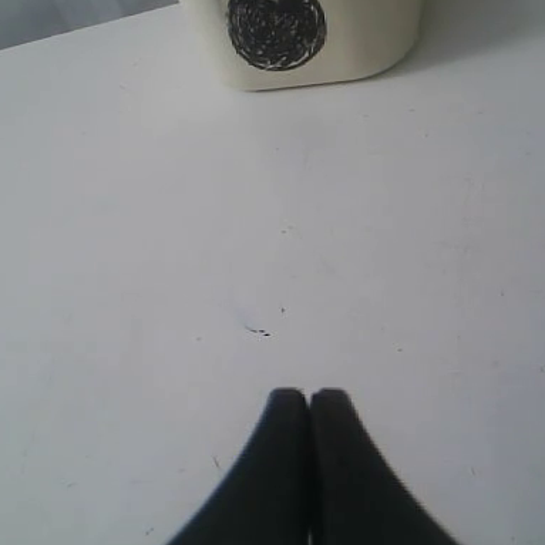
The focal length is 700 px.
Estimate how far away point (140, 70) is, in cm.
58.9
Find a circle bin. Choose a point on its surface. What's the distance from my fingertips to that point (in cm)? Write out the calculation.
Where the fingertips would meet: pixel (309, 439), depth ≈ 12.0 cm
Circle bin: pixel (302, 13), depth ≈ 44.9 cm
Forward = object depth - fingertip depth = 44.9 - 12.0 = 32.9 cm
Right of the fingertips ≈ 0.0 cm
Down from the fingertips ≈ -18.5 cm
Straight-line distance = √(forward² + right² + down²) = √(32.9² + 0.0² + (-18.5)²) = 37.7 cm
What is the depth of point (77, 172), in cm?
48.4
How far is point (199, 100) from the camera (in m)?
0.523
